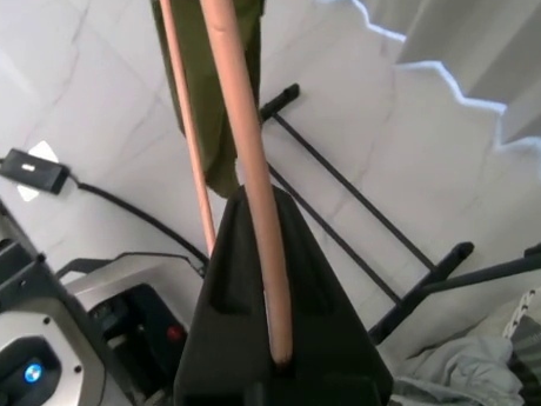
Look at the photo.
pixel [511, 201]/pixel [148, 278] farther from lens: pixel [511, 201]
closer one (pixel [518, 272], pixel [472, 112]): pixel [518, 272]
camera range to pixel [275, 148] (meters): 1.26
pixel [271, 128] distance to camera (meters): 1.29
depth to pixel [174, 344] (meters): 0.81
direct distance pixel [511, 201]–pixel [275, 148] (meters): 0.73
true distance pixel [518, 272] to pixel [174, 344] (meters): 0.68
